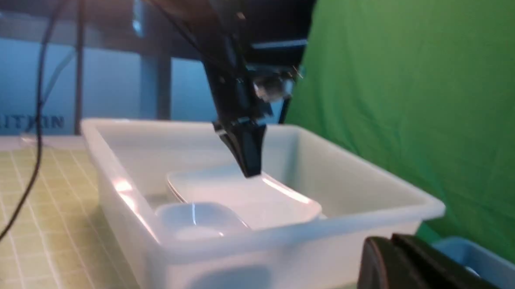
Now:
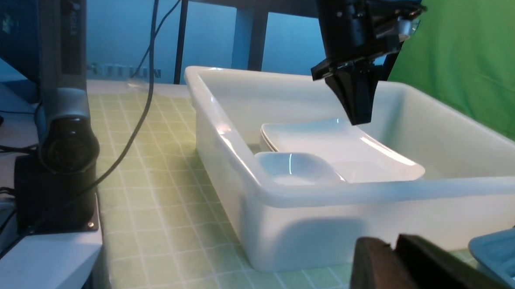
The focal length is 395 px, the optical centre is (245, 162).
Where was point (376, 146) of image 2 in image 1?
[277, 186]
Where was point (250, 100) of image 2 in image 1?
[153, 151]
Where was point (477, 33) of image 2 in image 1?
[354, 80]
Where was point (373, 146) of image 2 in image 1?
[274, 187]
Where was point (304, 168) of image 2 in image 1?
[209, 217]
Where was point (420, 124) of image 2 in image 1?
[316, 163]
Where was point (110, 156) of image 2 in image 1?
[0, 222]
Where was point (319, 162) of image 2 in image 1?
[224, 209]
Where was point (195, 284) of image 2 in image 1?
out of view
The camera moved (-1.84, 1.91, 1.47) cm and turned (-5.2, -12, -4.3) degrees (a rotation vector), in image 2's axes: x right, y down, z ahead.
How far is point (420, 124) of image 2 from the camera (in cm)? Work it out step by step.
In image 1: (316, 163)
Lens distortion: small
Corrected for the turn = (316, 163) rotated by (5.2, 12, 4.3) degrees = (408, 135)
Shift in x = 408 - 420 = -12 px
Pixels from centre = 408 - 245 = 163 px
Depth = (focal length · move right - pixels from centre · move ahead) / shift = (395 · (-1.84) - 163 · 1.47) / (-12) = (-726.8 - 239.61) / (-12) = -966.41 / (-12) = 80.5 cm
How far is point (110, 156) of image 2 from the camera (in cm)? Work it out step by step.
In image 1: (0, 222)
Lens distortion: small
Corrected for the turn = (0, 222) rotated by (5.2, 12, 4.3) degrees = (102, 168)
Shift in y = 168 - 156 = 12 px
Pixels from centre = 168 - 162 = 6 px
Depth = (focal length · move down - pixels from centre · move ahead) / shift = (395 · 1.91 - 6 · 1.47) / 12 = (754.45 - 8.82) / 12 = 745.63 / 12 = 62.1 cm
